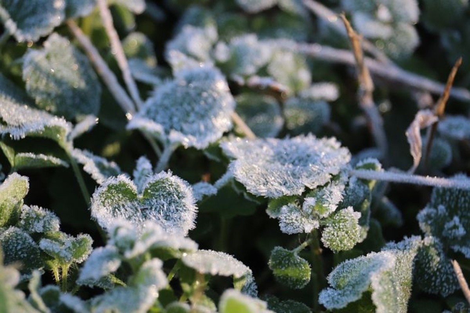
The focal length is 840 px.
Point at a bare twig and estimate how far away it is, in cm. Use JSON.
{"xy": [366, 91], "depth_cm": 18.5}
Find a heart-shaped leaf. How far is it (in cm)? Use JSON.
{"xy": [146, 204], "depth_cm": 14.5}
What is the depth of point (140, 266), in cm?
13.1
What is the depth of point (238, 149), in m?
0.158
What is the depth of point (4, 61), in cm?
17.3
